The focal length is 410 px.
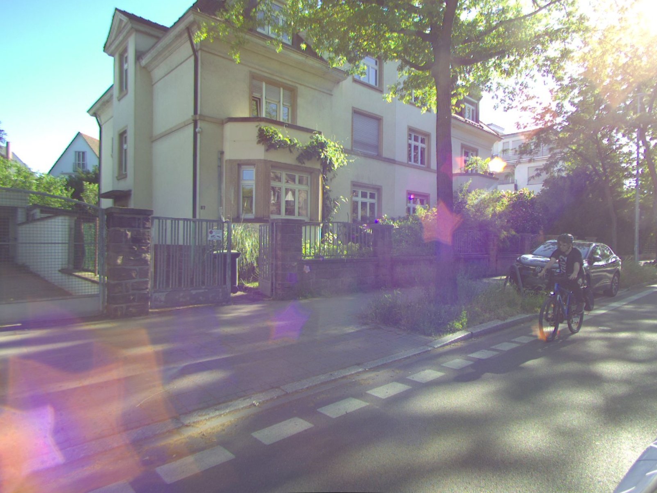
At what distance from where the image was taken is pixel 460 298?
8.22 meters

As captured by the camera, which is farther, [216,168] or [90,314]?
[216,168]

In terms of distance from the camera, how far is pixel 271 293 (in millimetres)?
9346

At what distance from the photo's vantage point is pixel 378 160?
19.0 meters

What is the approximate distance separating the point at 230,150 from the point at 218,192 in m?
1.38

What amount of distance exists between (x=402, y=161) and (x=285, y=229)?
12.3m

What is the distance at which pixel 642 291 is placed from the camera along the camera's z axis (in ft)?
42.7

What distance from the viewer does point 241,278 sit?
11699mm

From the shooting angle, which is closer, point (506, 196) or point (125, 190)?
point (125, 190)

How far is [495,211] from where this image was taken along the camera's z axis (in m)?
21.1

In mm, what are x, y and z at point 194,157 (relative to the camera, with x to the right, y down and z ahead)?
(-4316, -2755, 13188)

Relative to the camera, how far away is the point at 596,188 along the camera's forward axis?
1097 inches

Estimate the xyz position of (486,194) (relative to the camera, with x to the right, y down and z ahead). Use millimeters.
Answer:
(8229, -2626, 20996)

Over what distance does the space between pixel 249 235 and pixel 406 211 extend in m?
10.1

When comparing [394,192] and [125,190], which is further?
[394,192]

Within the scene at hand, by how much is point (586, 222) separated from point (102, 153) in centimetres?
2915

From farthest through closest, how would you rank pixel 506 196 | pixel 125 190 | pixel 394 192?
pixel 506 196 > pixel 394 192 > pixel 125 190

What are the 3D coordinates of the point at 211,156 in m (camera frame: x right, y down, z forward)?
(-3.84, -2.84, 13.42)

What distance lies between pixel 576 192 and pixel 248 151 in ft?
72.5

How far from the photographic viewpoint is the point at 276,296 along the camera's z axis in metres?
9.23

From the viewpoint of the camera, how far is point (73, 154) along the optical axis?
53.7m

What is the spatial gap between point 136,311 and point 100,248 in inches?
46.6

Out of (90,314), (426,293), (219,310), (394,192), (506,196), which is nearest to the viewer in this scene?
(90,314)
